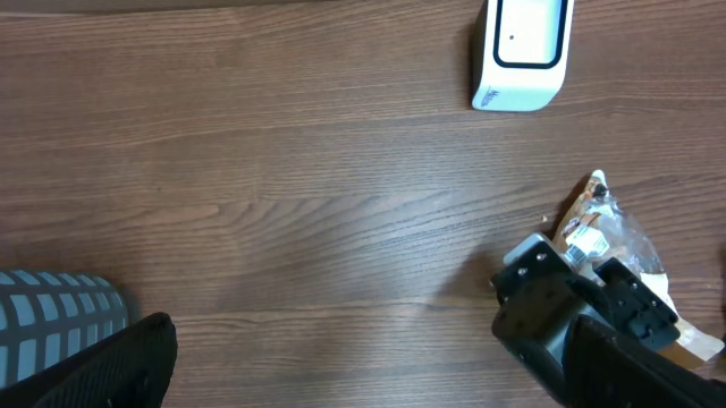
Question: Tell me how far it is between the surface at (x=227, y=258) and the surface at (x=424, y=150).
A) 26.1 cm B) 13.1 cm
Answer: A)

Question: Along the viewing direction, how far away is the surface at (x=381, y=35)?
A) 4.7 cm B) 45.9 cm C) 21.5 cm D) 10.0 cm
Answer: B)

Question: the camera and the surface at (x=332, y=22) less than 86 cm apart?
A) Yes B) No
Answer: A)

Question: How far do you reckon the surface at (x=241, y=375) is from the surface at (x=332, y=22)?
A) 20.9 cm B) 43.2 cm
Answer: B)

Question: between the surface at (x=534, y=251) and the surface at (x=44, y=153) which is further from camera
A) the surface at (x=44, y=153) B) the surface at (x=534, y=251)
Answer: A)

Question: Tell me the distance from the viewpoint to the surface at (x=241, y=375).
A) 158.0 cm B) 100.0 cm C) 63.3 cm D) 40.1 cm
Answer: D)

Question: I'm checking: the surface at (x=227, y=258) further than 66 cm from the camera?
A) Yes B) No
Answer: B)

